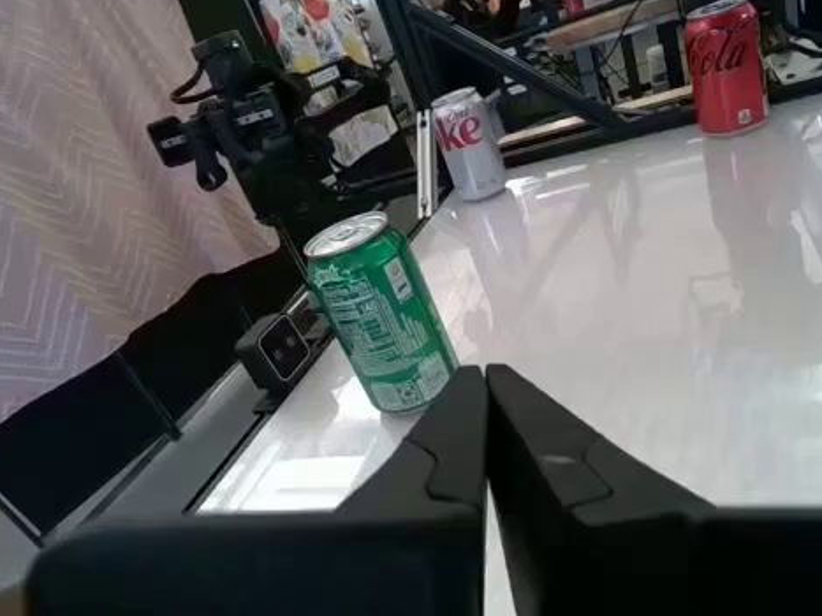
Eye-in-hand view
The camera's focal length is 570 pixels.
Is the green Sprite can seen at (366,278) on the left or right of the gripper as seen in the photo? Left
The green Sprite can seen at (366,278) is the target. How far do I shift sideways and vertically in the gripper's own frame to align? Left by 4.9 centimeters / down by 4.8 centimeters
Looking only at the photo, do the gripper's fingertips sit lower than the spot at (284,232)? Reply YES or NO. YES
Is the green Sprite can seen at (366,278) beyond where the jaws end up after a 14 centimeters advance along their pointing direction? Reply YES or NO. YES
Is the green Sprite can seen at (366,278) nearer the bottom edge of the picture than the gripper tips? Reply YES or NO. NO
